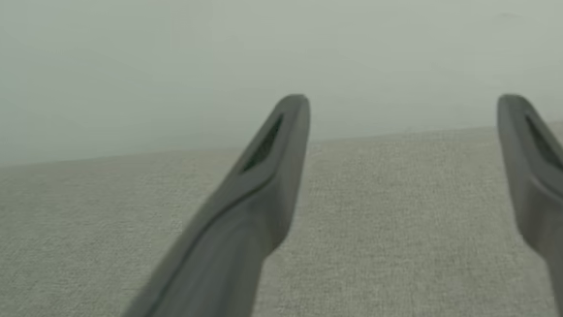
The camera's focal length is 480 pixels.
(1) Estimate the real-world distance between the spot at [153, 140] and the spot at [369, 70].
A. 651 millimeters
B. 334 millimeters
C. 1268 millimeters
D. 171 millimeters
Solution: B. 334 millimeters
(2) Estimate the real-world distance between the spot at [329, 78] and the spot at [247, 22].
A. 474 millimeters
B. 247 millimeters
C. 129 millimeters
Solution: C. 129 millimeters
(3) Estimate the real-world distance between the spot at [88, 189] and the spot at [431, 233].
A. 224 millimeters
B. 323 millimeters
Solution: B. 323 millimeters
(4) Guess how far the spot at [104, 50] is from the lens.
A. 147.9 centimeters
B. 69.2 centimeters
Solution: B. 69.2 centimeters
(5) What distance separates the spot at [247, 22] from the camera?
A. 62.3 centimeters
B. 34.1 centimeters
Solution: A. 62.3 centimeters
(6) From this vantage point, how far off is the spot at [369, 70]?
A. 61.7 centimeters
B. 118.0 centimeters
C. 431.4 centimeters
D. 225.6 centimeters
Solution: A. 61.7 centimeters
